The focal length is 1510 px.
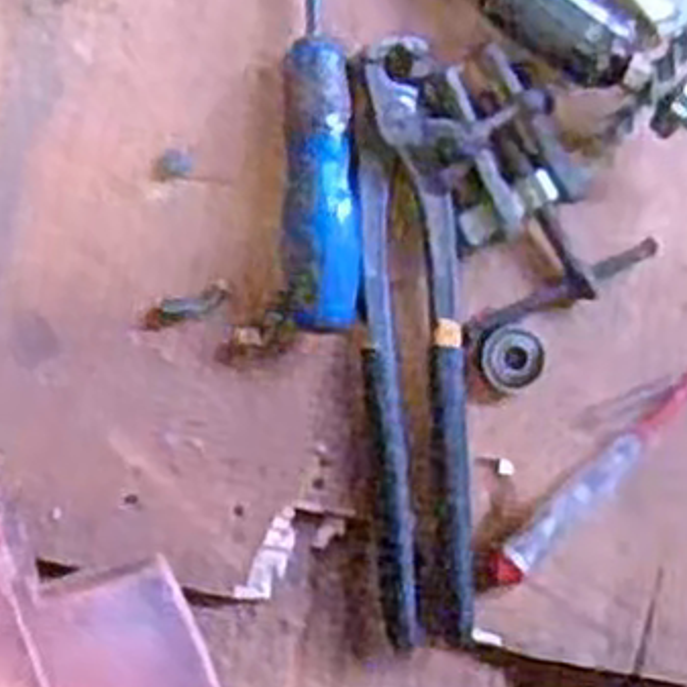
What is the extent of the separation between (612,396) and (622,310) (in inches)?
1.31

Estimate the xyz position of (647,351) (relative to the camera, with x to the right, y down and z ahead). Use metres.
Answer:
(0.117, 0.003, 0.596)

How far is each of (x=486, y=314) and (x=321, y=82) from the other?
0.350 feet

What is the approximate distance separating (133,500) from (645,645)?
204 millimetres

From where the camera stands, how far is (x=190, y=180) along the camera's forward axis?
1.843ft

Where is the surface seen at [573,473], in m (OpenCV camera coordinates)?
(0.088, 0.050, 0.587)

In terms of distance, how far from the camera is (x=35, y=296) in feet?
1.81

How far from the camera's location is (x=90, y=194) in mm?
555

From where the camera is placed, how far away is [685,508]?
0.60 meters

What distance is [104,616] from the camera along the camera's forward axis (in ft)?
1.37

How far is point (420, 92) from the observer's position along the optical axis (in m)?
0.56

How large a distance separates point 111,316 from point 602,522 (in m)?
0.20

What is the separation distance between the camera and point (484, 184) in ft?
1.85

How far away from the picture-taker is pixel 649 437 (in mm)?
597

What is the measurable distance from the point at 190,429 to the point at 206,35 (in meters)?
0.15

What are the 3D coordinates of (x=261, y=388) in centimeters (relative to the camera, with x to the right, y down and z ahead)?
(-3.1, 1.7, 56.6)

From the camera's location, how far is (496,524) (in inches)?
22.71

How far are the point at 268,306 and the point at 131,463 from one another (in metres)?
0.08
